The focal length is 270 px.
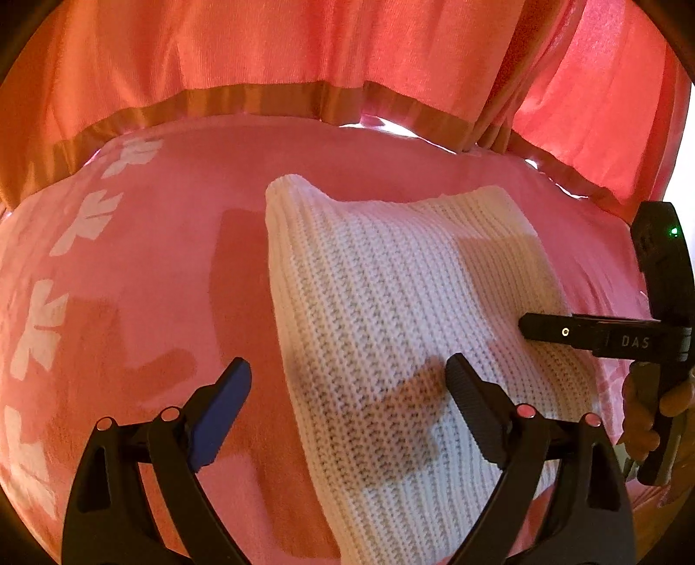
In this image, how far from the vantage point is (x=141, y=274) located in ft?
0.62

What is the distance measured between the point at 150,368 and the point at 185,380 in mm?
32

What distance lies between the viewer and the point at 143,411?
0.13 m

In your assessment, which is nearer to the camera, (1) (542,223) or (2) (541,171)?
(1) (542,223)

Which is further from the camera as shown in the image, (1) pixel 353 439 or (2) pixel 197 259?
(2) pixel 197 259

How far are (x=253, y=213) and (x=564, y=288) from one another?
42.7cm

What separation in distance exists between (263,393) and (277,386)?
0.01m

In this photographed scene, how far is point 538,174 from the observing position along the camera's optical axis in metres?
0.50

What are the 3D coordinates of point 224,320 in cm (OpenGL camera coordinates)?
(-9.7, -2.8, -19.1)

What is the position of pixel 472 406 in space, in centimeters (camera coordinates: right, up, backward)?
(4.8, -4.7, -8.7)

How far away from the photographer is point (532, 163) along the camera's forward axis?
1.674 ft

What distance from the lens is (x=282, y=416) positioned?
0.16m

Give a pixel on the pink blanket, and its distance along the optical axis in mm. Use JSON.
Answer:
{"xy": [152, 283], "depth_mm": 189}

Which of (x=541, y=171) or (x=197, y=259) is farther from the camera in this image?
(x=541, y=171)

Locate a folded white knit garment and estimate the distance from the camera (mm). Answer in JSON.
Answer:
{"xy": [391, 313], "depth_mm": 132}

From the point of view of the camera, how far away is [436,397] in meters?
0.11

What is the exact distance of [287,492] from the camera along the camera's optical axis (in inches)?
5.28

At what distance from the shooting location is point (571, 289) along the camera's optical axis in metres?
0.30
